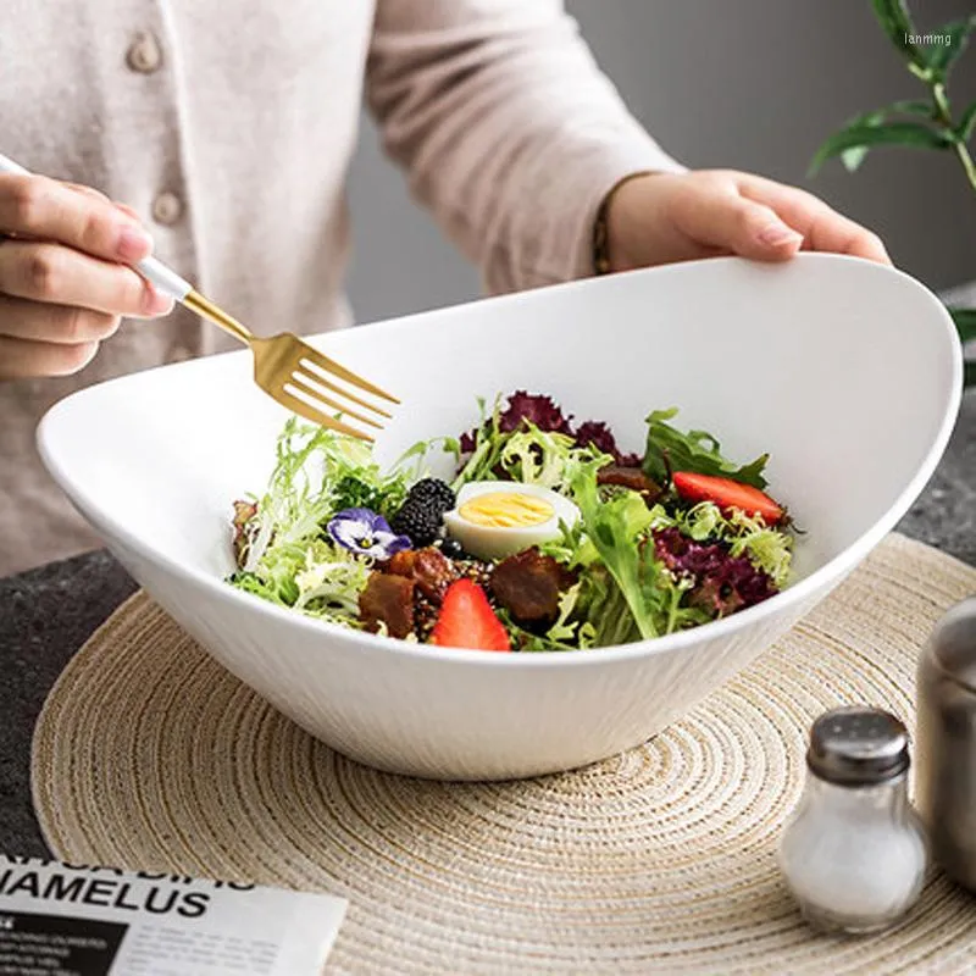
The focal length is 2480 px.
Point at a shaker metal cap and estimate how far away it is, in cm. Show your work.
Position in the image: (858, 747)
Endpoints: (809, 748), (907, 746)
Size in the image = sqrt((907 - 809)^2 + (748 - 746)^2) = 98 px
Real size: about 2.9 cm
Depth = focal length * real size / size in the image = 2480 * 2.9 / 98 = 73.4 cm
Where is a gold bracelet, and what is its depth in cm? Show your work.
Position in the image: (603, 225)
Endpoints: (593, 271), (628, 173)
Size in the image = sqrt((628 - 593)^2 + (271 - 173)^2) = 104 px
Real size: about 4.6 cm
Depth = focal length * real size / size in the image = 2480 * 4.6 / 104 = 109.7 cm
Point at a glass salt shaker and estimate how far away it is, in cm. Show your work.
Position in the image: (855, 826)
Endpoints: (850, 931), (858, 706)
Size in the image = sqrt((858 - 850)^2 + (931 - 706)^2) = 225 px
Real size: about 6.6 cm
Depth = focal length * real size / size in the image = 2480 * 6.6 / 225 = 72.7 cm
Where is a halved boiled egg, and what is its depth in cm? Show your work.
Position in the image: (506, 517)
Endpoints: (444, 523), (578, 510)
Size in the image = sqrt((578 - 444)^2 + (523 - 510)^2) = 135 px
Real size: about 4.9 cm
Depth = focal length * real size / size in the image = 2480 * 4.9 / 135 = 90.0 cm
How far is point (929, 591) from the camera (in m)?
0.93
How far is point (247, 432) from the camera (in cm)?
91.8
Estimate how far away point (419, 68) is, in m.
1.22
